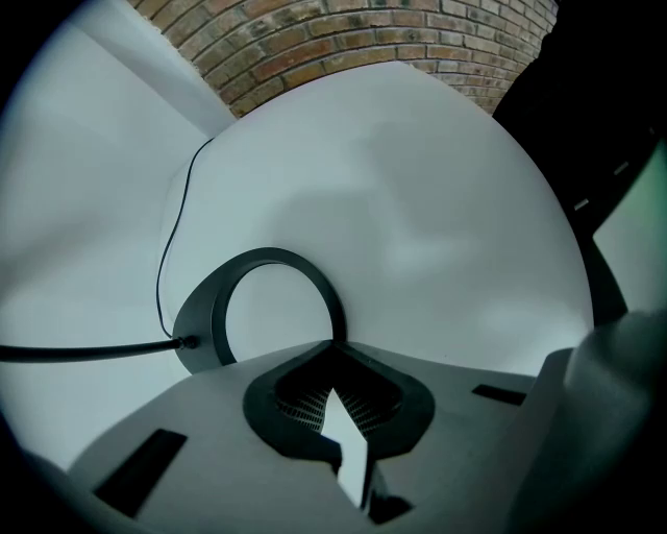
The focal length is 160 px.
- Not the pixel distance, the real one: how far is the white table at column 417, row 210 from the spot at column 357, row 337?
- The segment joining the white table at column 417, row 210 and the spot at column 357, row 337 has a length of 10.3 cm.
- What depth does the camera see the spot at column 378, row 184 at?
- The spot at column 378, row 184 is at a depth of 11.7 cm.
